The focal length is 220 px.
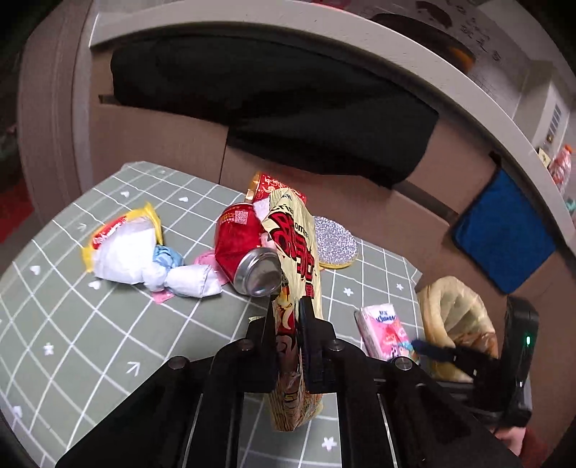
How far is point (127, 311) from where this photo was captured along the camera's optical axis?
0.556ft

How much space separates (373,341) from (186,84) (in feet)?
1.543

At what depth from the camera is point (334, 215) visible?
1.273 feet

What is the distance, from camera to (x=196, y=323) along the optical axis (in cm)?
19.3

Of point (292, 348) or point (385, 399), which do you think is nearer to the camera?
point (385, 399)

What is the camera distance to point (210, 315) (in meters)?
0.205

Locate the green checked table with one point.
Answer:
(90,324)

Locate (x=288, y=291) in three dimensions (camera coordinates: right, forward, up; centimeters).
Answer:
(0.0, 10.0, -2.2)

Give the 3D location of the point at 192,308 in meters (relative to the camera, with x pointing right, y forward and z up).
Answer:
(-0.098, 0.202, -0.066)

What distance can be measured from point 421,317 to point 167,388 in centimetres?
35.5

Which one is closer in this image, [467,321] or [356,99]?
[356,99]

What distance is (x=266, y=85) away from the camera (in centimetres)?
25.8

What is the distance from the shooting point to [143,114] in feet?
1.111

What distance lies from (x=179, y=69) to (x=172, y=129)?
0.127 metres

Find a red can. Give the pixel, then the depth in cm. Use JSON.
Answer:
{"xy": [245, 248], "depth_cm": 22.2}

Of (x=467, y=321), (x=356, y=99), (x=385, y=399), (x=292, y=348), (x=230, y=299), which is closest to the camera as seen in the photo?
(x=385, y=399)

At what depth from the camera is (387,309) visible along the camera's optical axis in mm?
252

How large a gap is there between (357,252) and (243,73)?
33.5 centimetres

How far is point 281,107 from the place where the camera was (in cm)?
28.4
